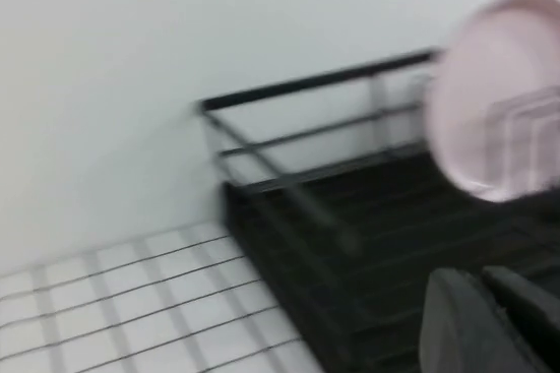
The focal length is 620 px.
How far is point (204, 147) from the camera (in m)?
0.591
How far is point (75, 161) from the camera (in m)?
0.541
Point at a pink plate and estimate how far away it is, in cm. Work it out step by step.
Location: (502, 58)
Opposite edges: (492, 4), (492, 200)
Size in pixels = 200 − 4 = 196 px
Actual size ≈ 16.4 cm
Distance = focal length × actual size ÷ size in pixels = 620 × 16.4 ÷ 196 = 51.9 cm
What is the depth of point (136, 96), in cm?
54.5
